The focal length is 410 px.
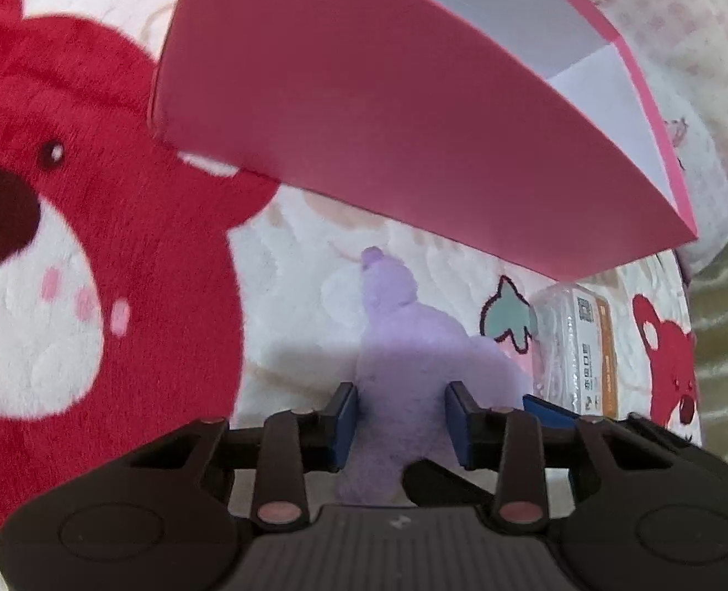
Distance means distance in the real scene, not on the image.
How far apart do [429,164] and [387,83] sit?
1.84 inches

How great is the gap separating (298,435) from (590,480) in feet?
0.215

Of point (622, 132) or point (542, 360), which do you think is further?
point (622, 132)

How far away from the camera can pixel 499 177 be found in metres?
0.157

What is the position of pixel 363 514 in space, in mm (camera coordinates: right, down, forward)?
(-1, 36, 61)

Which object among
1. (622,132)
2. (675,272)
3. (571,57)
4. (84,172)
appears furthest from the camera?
(675,272)

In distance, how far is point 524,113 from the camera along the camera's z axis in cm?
12.0

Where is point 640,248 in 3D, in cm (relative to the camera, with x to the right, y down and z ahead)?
(16.4, -2.9, 20.5)

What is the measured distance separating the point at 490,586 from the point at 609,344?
0.230 metres

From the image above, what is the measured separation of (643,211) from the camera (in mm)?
166

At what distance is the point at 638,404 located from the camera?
28.2 cm

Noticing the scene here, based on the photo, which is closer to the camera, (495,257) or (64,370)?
(64,370)

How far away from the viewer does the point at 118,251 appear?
0.416 ft

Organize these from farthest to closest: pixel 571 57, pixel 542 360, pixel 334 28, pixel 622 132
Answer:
pixel 571 57 > pixel 622 132 > pixel 542 360 > pixel 334 28

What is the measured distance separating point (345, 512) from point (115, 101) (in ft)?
0.559

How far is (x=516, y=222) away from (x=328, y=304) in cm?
10.0

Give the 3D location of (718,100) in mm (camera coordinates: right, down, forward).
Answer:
(372, -212, 278)

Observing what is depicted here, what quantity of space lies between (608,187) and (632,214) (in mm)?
34

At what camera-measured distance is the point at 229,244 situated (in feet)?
0.504

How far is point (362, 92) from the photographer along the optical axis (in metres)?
0.119

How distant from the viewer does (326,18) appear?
0.091 metres

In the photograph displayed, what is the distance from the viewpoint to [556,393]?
0.210 m

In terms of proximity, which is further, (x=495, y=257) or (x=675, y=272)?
(x=675, y=272)
